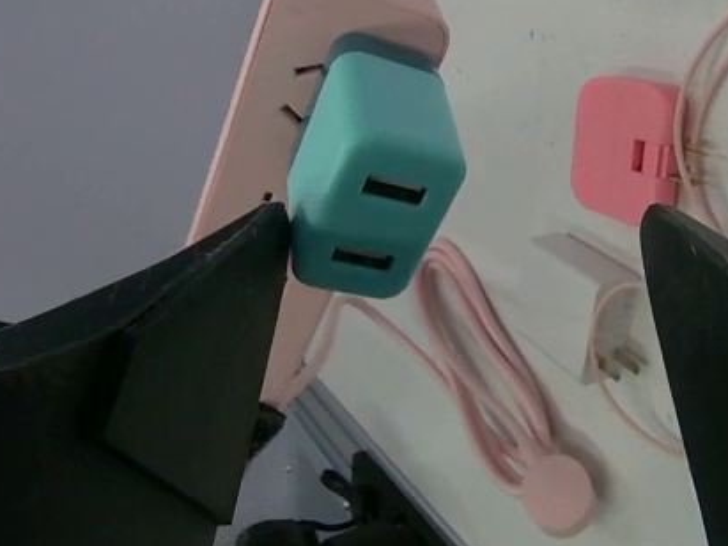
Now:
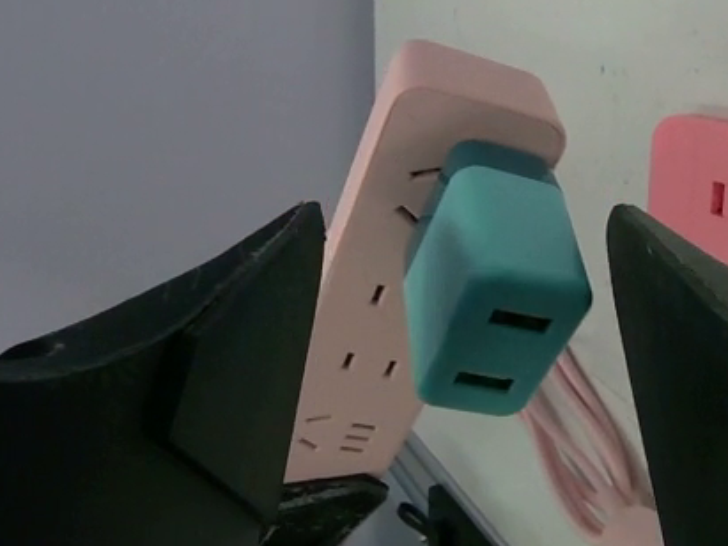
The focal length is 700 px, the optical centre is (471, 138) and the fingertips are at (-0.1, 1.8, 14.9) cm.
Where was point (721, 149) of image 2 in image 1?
[643, 109]
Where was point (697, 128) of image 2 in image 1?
[620, 88]
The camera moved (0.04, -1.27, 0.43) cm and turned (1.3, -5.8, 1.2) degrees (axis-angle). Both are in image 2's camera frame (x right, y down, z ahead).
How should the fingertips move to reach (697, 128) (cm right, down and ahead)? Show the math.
Match in image 1: (620, 88)
Lens distortion: small
Corrected for the turn = (620, 88) rotated by (-1.3, 5.8, -1.2) degrees = (695, 99)
Parallax in y = 99 - 128 = -29 px
Pixels from centre = 99 - 138 = -39 px
Depth = (focal length * move down - pixels from centre * move ahead) / parallax = (700 * (-1.27) - (-39) * 0.43) / (-29) = (-889 - (-16.77)) / (-29) = -872.23 / (-29) = 30.1 cm
Right of the camera = (x - centre x) * depth / focal length = (697 - 471) * 30.1 / 700 = 9.7 cm
Down from the camera = (y - centre y) * depth / focal length = (128 - 138) * 30.1 / 700 = -0.4 cm
Offset = (right, down, depth) - fingertips = (9.7, -0.4, 30.1) - (-0.1, 1.8, 14.9) = (9.8, -2.2, 15.2) cm
If I closed now, would that point be between the fingertips? no
